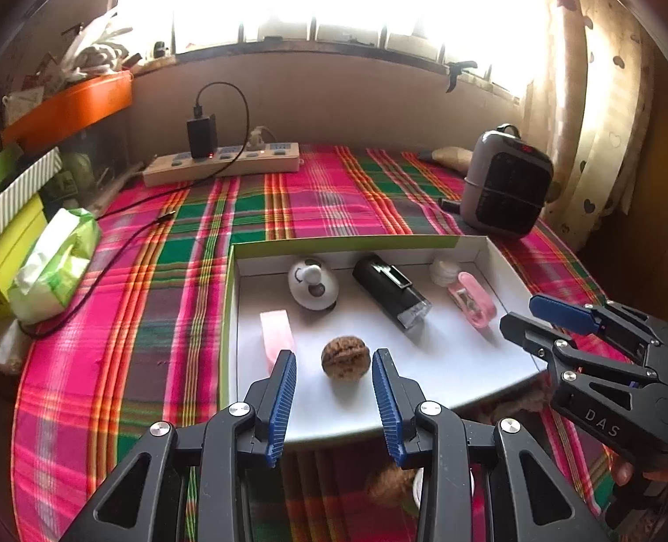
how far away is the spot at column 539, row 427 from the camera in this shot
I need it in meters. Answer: 0.138 meters.
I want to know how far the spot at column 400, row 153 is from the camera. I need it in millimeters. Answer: The camera is 521 millimeters from the spot at column 400, row 153.
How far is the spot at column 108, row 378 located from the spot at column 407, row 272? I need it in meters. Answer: It comes to 0.270 meters.
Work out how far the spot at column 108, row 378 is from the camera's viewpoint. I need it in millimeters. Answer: 137 millimeters, roughly.
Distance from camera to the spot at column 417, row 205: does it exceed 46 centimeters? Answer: No.
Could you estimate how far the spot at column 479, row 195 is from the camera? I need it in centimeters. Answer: The camera is 28.7 centimeters from the spot at column 479, row 195.
